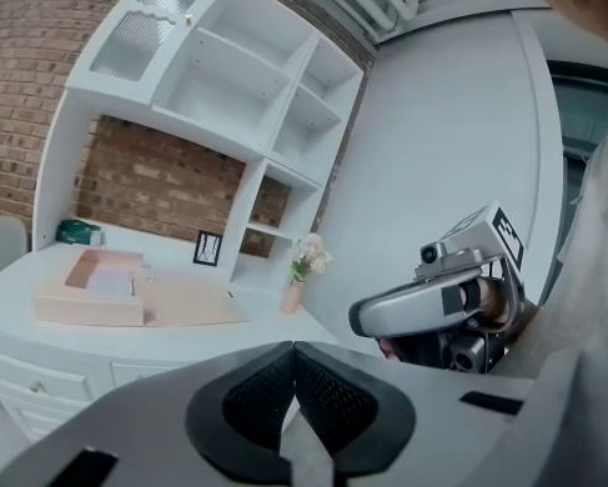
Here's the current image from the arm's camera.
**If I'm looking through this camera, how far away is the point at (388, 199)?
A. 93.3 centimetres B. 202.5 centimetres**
A

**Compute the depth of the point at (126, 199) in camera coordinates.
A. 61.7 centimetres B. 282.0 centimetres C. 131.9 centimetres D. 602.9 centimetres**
A

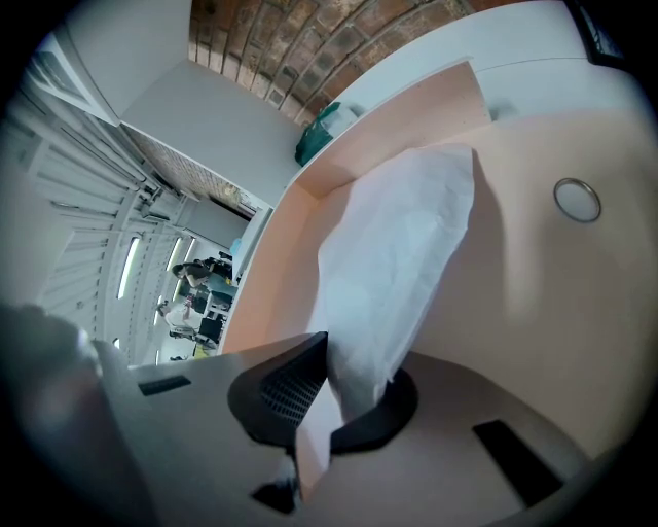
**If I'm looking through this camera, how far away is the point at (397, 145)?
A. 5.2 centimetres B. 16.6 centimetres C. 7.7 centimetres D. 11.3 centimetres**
D

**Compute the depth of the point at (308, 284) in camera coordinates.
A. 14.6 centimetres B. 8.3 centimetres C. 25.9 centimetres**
A

